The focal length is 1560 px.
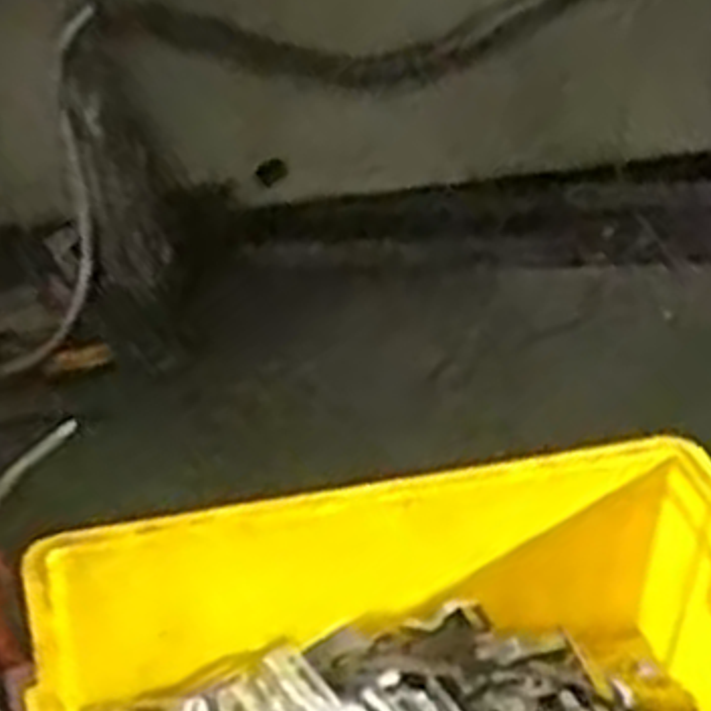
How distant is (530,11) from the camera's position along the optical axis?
2.80 m

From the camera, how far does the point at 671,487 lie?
0.79m

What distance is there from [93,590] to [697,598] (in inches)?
12.09

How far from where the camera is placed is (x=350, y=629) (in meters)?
0.77

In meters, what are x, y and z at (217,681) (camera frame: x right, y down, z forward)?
(-0.068, 0.161, 0.762)

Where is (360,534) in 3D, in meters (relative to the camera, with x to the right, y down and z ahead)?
(0.002, 0.086, 0.745)

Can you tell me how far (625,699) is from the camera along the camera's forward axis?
76.0 centimetres

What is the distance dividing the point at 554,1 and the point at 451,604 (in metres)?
2.14

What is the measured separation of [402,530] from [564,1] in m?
2.16

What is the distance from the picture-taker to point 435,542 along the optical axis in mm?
762

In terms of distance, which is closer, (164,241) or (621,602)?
(621,602)

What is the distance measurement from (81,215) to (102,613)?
1.95m

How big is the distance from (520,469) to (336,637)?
4.92 inches

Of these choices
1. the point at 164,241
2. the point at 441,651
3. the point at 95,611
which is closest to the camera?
the point at 95,611

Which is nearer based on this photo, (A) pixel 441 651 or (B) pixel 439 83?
(A) pixel 441 651

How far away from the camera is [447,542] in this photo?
0.76 metres

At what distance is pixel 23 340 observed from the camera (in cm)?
270.1

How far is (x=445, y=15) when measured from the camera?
278.5cm

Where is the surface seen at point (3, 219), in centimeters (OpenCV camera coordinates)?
(-56.9, -21.9, 255.5)

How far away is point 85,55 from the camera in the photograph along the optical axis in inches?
108.24

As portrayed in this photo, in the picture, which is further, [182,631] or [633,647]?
[633,647]

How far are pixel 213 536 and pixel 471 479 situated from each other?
0.13 m

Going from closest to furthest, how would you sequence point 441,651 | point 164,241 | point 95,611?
point 95,611
point 441,651
point 164,241
